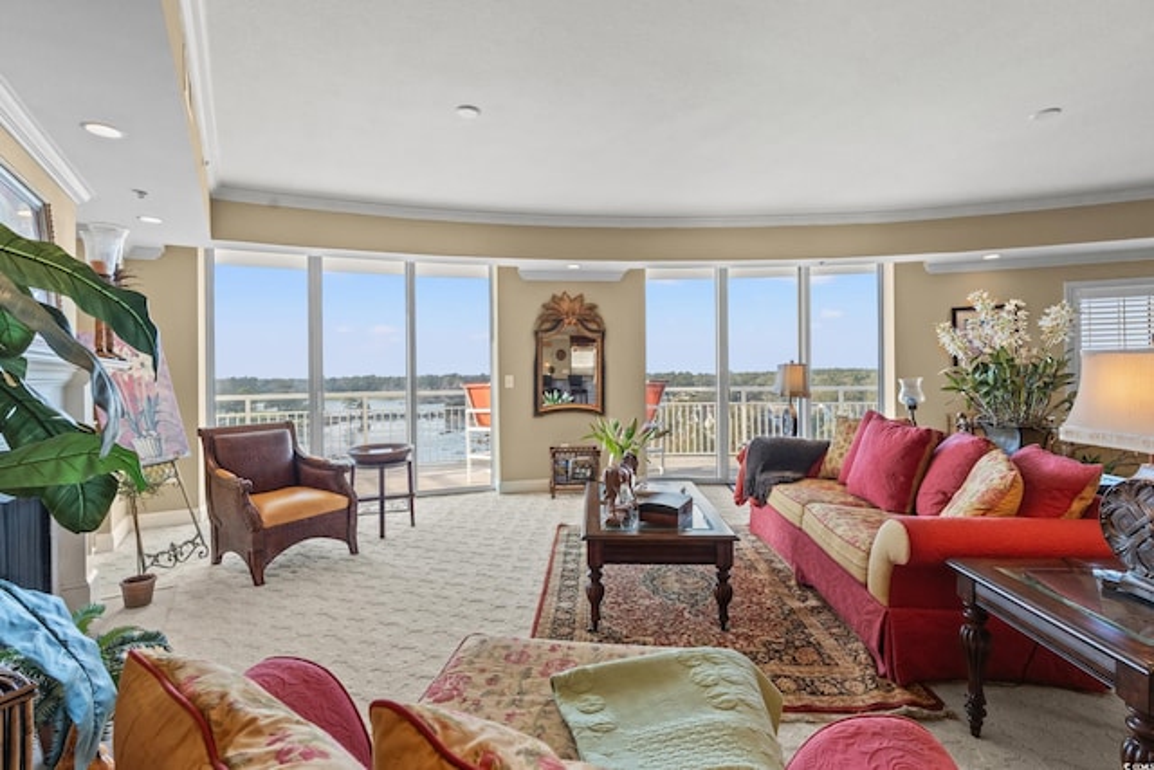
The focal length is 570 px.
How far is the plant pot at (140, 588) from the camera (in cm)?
302.3
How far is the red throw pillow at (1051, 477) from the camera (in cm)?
219.5
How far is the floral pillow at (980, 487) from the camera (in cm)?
231.6
